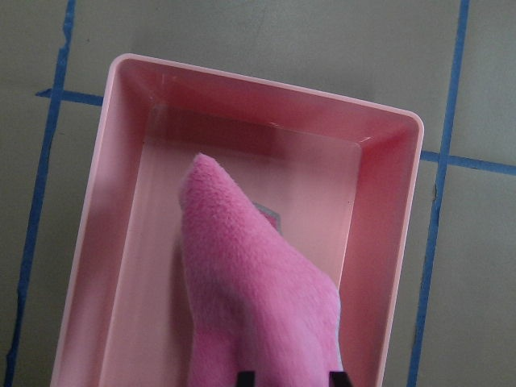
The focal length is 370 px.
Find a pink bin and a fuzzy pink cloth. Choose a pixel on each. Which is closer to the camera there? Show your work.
Pink bin: pixel (121, 201), depth ~ 34.1 cm
Fuzzy pink cloth: pixel (249, 297), depth ~ 19.5 cm
Comparison: 19.5 < 34.1
Answer: fuzzy pink cloth
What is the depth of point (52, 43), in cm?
36.6
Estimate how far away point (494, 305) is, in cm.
41.0
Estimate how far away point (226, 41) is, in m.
0.384
